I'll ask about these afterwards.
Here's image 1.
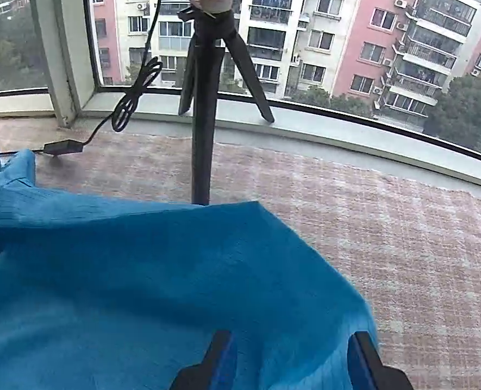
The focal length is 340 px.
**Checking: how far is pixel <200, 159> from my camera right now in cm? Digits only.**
28.9

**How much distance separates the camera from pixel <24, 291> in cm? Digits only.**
24.2

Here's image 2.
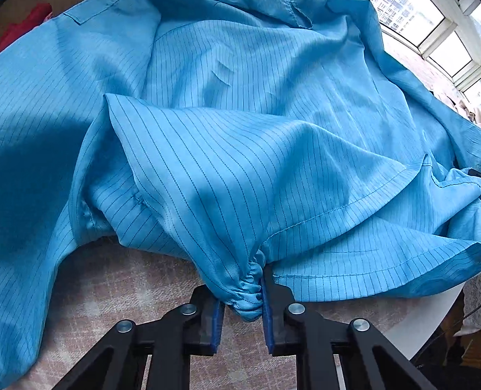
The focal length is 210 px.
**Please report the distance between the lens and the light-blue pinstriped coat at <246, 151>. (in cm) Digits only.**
9.0

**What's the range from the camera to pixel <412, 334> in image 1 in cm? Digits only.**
24.4

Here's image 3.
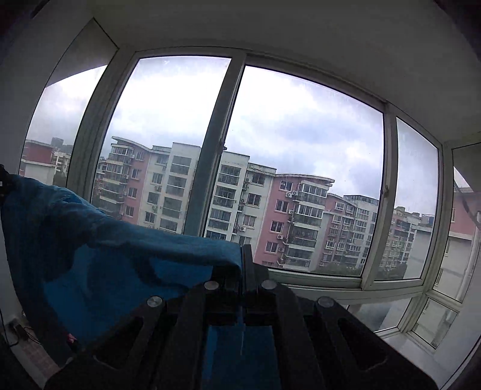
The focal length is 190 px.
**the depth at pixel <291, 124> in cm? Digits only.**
74.8

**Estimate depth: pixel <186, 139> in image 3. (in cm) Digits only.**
73.9

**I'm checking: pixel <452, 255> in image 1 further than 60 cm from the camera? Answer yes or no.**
No

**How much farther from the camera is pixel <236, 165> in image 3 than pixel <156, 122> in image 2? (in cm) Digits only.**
66.0

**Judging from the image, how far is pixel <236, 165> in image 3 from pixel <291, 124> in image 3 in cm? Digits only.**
30.8

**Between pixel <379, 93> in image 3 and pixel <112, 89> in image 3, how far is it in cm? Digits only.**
155.1

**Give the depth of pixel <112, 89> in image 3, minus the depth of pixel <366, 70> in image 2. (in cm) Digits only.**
51.0

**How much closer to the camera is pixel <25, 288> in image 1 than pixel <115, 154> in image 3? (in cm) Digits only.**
50.3

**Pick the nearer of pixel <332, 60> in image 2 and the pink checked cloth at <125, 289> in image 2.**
pink checked cloth at <125, 289> in image 2

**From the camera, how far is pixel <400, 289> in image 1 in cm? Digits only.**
27.4

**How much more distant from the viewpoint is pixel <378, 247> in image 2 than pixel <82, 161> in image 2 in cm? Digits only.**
4.8

